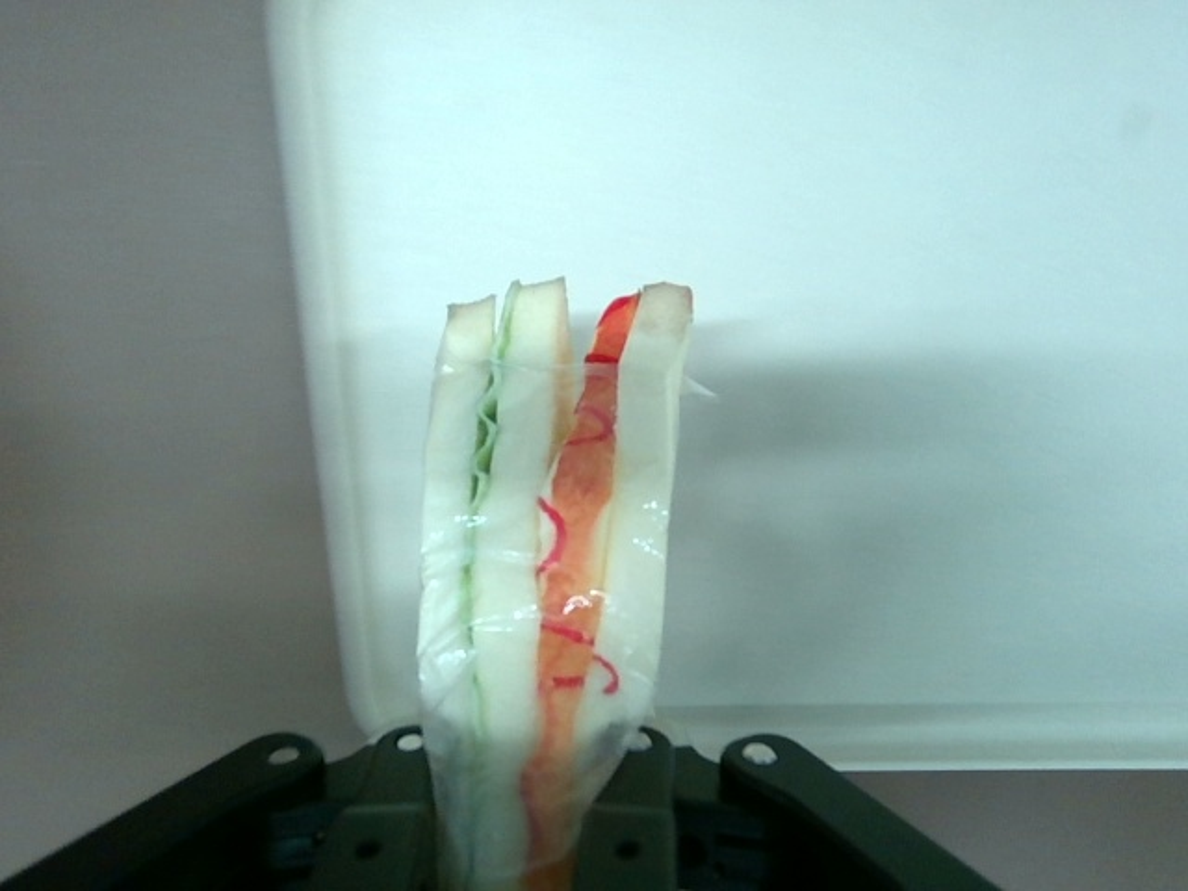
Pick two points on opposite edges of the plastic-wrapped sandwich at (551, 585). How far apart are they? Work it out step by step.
True size: about 3.8 cm
Endpoints: (423, 573), (662, 596)
Apparent size = sqrt((662 - 423)^2 + (596 - 573)^2) = 240 px
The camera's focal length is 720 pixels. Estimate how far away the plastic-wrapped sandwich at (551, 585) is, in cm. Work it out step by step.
Distance = focal length * true size / apparent size = 720 * 3.8 / 240 = 11.4 cm
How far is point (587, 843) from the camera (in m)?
0.089
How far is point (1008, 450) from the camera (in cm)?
23.0
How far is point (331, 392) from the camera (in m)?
0.230
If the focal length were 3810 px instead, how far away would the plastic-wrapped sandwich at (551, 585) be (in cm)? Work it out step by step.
Distance = focal length * true size / apparent size = 3810 * 3.8 / 240 = 60.3 cm
